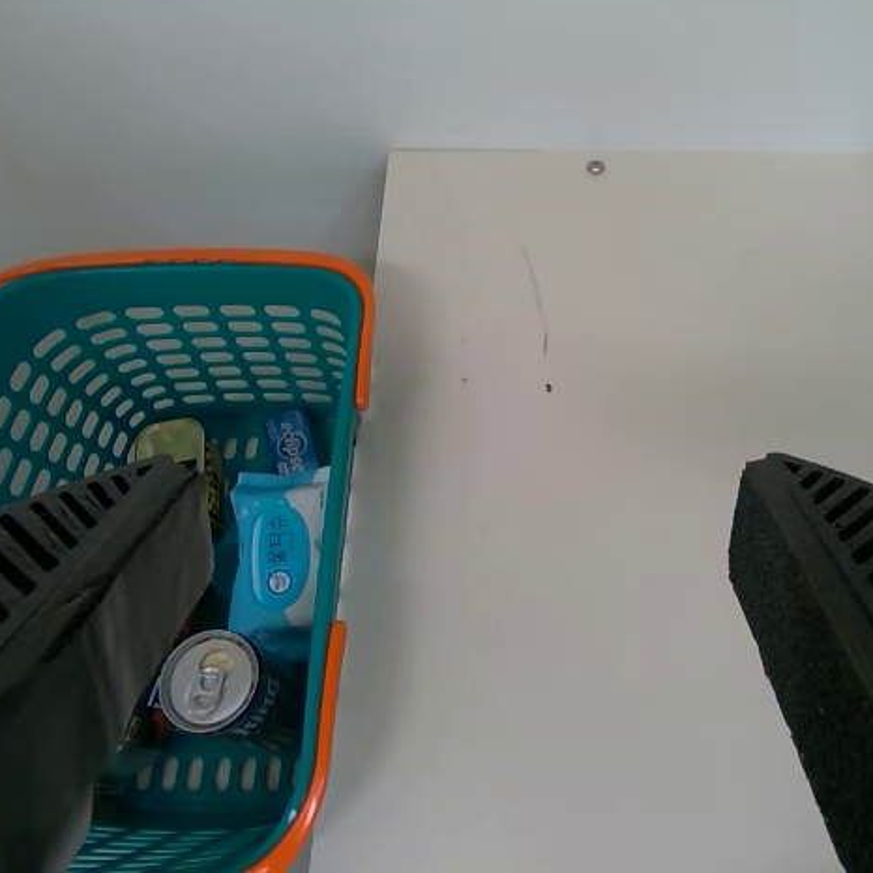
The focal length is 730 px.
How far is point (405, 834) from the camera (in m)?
0.380
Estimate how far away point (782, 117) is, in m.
0.571
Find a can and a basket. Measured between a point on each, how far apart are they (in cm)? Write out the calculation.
Can: at (208, 680), depth ≈ 40.0 cm
Basket: at (338, 517), depth ≈ 39.6 cm
Difference in the image plane ≈ 11.6 cm
Depth difference = 40.0 − 39.6 = 0.4 cm
Total distance = √(difference in the image plane² + depth difference²) = √(11.6² + 0.4²) = 11.6 cm
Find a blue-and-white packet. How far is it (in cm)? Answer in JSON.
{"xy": [280, 551], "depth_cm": 53.2}
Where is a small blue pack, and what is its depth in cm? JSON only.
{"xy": [291, 441], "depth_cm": 60.8}
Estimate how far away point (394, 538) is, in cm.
45.3
